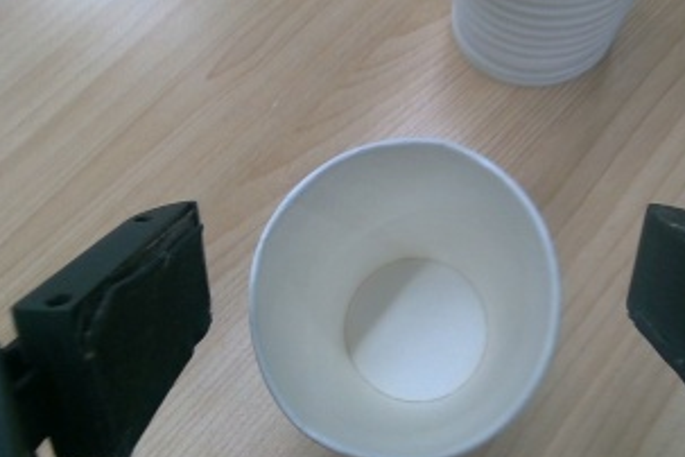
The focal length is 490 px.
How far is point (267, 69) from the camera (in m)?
0.229
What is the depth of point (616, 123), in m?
0.203
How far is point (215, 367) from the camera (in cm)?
18.8
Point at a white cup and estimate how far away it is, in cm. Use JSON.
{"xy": [408, 297], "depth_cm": 18.9}
